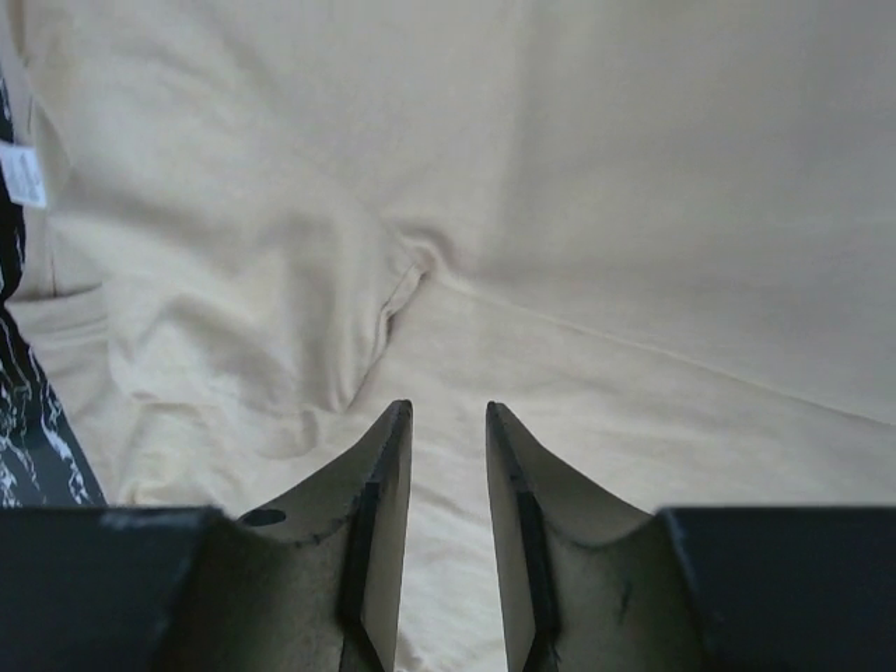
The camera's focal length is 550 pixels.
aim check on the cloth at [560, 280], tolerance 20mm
no
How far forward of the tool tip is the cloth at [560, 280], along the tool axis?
58mm
